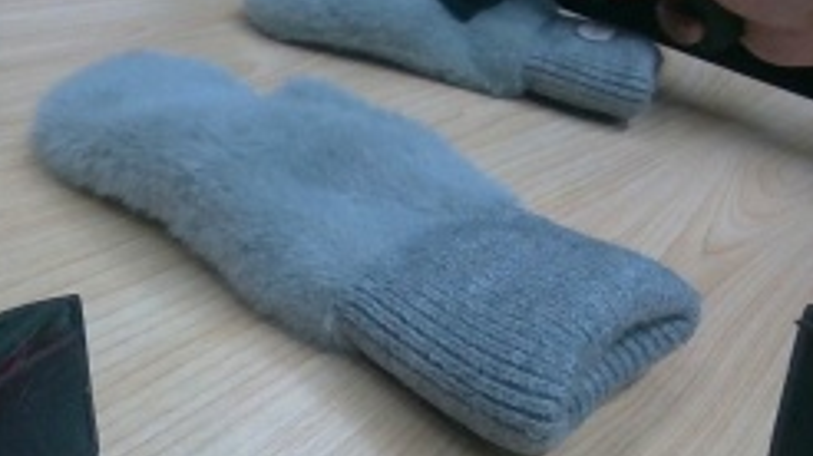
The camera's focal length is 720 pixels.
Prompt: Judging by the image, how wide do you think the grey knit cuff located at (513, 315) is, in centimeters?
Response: around 6.4 cm

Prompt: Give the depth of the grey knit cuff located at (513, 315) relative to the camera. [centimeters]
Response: around 16.8 cm

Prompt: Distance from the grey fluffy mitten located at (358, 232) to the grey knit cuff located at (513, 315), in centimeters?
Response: around 5.6 cm

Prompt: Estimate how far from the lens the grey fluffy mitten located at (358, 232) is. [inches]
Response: around 8.0 in

